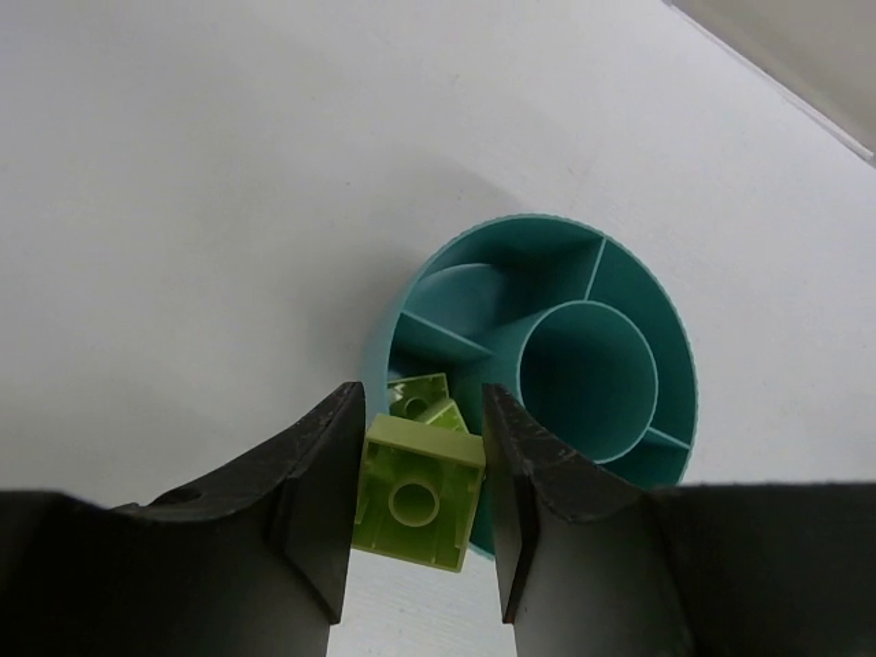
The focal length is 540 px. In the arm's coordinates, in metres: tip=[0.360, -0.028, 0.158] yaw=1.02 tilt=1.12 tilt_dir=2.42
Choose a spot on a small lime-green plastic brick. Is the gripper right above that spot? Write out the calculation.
Small lime-green plastic brick: at (418, 497)
Where the gripper would land: (340, 419)
Error right in the picture ≈ -0.003 m
Error up in the picture ≈ -0.027 m
Picture right, in the arm's axes = (cos(yaw), sin(yaw)) = (cos(1.02), sin(1.02)) = (0.523, 0.852)
Picture up, in the arm's axes = (-sin(yaw), cos(yaw)) = (-0.852, 0.523)
Move = error right * picture right + error up * picture up = -0.003 * (0.523, 0.852) + (-0.027) * (-0.852, 0.523) = (0.021, -0.017) m
Goal = tip + move = (0.360, -0.028) + (0.021, -0.017) = (0.381, -0.045) m
Length of the move = sqrt(0.021^2 + (-0.017)^2) = 0.027 m
Lined up (within 0.02 m)? 0.027 >= 0.02, so no
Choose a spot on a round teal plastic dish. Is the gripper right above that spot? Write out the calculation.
Round teal plastic dish: at (643, 293)
Where the gripper would land: (340, 419)
Error right in the picture ≈ 0.131 m
Error up in the picture ≈ 0.057 m
Picture right, in the arm's axes = (cos(yaw), sin(yaw)) = (cos(1.02), sin(1.02)) = (0.523, 0.852)
Picture up, in the arm's axes = (-sin(yaw), cos(yaw)) = (-0.852, 0.523)
Move = error right * picture right + error up * picture up = 0.131 * (0.523, 0.852) + 0.057 * (-0.852, 0.523) = (0.020, 0.141) m
Goal = tip + move = (0.360, -0.028) + (0.020, 0.141) = (0.380, 0.113) m
Length of the move = sqrt(0.020^2 + 0.141^2) = 0.142 m
Lined up (within 0.02 m)? 0.142 >= 0.02, so no
